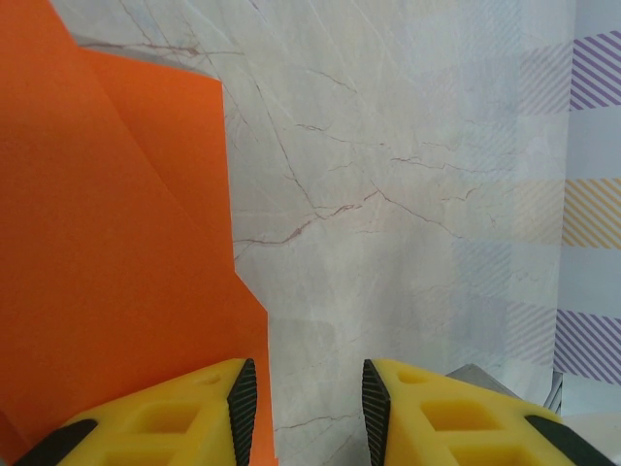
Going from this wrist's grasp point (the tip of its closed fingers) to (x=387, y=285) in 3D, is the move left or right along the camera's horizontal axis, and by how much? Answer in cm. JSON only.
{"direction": "right", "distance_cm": 3.2}

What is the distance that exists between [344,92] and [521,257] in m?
0.26

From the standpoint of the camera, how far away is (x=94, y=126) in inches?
2.66

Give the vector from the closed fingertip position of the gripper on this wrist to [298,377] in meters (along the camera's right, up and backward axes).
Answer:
(-0.003, -0.009, -0.024)

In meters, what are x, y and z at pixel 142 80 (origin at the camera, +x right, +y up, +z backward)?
(-0.032, 0.030, -0.074)

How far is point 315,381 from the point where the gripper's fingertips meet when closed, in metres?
0.03

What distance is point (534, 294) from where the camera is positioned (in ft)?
1.16

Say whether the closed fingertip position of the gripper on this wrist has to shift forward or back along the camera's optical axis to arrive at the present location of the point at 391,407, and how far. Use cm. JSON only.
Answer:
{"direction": "back", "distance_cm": 2.6}

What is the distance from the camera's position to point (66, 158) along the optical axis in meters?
0.07

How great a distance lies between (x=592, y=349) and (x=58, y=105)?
61.4 cm

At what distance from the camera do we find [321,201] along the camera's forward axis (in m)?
0.12

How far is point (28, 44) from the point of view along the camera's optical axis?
0.06 meters

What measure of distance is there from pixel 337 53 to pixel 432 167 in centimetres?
7.8

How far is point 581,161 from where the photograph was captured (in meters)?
0.47

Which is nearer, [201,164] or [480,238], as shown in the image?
[201,164]

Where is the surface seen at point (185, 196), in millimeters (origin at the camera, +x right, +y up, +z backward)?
(-26, 8, -83)

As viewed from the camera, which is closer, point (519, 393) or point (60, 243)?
point (60, 243)

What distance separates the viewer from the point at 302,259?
0.12 metres

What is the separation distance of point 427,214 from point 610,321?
45.4 centimetres

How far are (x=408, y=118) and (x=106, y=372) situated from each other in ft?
0.45

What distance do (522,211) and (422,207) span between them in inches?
7.02

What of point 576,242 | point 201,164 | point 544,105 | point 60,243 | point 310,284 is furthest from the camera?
point 576,242

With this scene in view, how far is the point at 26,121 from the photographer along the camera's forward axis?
0.06m

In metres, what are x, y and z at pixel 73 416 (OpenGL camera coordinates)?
(-0.039, -0.031, -0.063)

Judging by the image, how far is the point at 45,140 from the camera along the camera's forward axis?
2.46 inches

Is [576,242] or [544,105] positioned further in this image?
[576,242]

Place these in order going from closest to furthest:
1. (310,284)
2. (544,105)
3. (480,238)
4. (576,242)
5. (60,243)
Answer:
(60,243) < (310,284) < (480,238) < (544,105) < (576,242)
